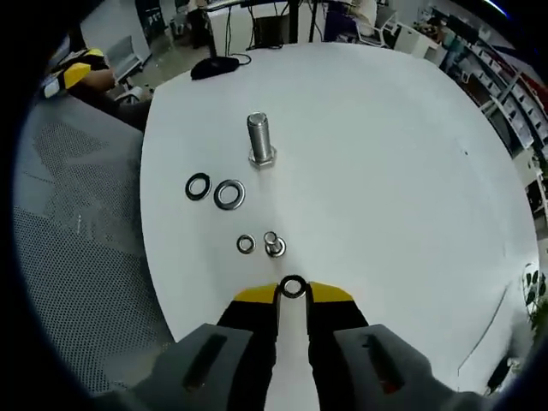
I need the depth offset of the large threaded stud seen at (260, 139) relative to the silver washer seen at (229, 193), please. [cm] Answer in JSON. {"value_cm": -2.9}
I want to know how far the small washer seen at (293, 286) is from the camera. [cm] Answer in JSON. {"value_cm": 12.6}
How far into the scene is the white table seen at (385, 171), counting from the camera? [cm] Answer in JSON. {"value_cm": 21.3}
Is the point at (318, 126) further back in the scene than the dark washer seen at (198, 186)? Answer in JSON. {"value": true}
